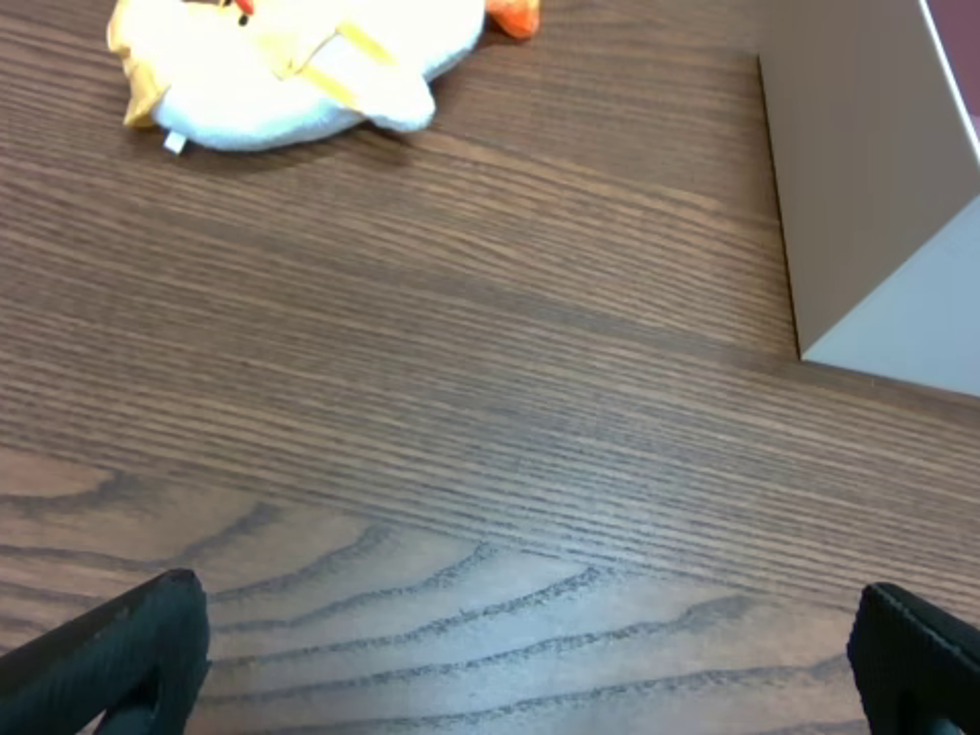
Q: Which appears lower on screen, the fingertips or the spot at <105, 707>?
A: The spot at <105, 707>.
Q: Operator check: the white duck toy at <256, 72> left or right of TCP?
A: Left.
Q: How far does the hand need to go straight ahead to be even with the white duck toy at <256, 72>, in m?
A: 0.163 meters.
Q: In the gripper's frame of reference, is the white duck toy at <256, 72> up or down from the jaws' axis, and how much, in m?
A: 0.065 meters up.
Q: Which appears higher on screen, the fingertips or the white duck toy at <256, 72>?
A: The white duck toy at <256, 72>.
